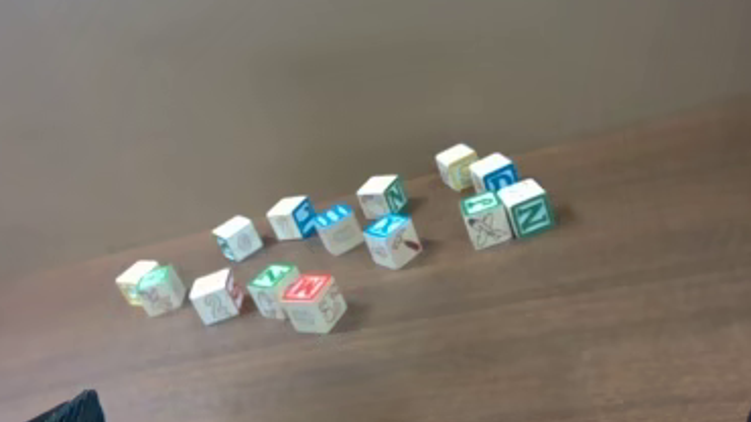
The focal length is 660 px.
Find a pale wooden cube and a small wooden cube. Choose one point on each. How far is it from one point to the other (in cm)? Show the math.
Pale wooden cube: pixel (313, 299), depth ≈ 45.4 cm
Small wooden cube: pixel (484, 216), depth ≈ 48.5 cm
Offset in the image plane ≈ 13.3 cm
Depth offset = 48.5 - 45.4 = 3.1 cm
Straight-line distance = √(offset in the image plane² + depth offset²) = √(13.3² + 3.1²) = 13.7 cm
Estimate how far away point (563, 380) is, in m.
0.35
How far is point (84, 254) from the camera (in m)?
0.76
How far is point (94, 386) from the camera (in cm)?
50.5
